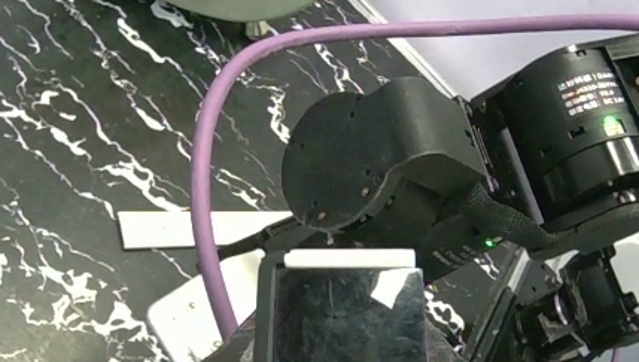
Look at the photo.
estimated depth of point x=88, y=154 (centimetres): 49.0
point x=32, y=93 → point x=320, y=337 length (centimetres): 46.7
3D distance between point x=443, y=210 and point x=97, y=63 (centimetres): 37.1
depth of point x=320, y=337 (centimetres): 8.5
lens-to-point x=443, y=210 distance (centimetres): 27.0
